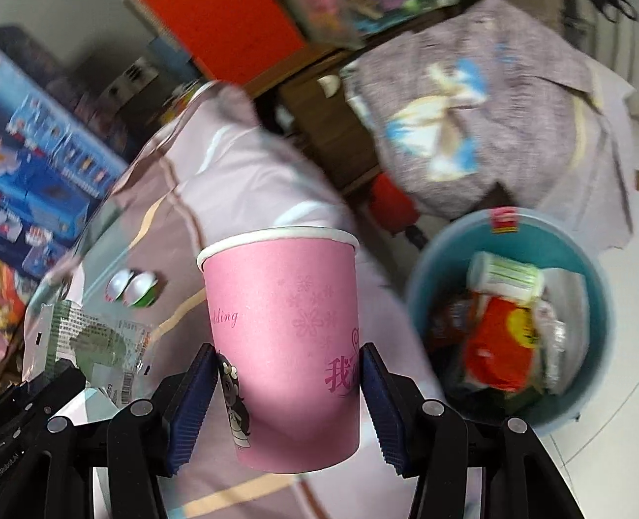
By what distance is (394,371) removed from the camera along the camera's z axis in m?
0.199

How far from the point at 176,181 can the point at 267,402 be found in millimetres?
439

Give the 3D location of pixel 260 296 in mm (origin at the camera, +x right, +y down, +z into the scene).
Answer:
(-18, 12, 94)

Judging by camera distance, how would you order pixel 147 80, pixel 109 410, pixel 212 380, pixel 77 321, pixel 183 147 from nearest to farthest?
pixel 212 380, pixel 77 321, pixel 109 410, pixel 183 147, pixel 147 80

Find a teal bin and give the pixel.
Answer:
(593, 312)

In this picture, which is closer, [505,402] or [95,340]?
[95,340]

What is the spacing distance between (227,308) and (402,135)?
33.3 cm

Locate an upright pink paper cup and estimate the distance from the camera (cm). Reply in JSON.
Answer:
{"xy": [288, 342], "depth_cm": 9.2}

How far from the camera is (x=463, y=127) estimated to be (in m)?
0.273

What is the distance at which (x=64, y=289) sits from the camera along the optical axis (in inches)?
20.24

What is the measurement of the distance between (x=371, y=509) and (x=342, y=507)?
22mm

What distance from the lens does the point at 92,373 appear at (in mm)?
162

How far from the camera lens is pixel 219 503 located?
0.618ft

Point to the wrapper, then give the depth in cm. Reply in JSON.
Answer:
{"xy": [91, 342], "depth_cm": 17.1}

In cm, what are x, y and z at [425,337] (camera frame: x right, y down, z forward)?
(13.5, 9.6, 35.6)

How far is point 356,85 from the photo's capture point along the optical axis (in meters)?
0.436

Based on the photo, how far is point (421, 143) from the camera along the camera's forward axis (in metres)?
0.333

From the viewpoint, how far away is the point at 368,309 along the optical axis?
23.1 cm

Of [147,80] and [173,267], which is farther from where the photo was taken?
[147,80]

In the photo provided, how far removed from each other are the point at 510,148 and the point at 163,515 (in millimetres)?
370
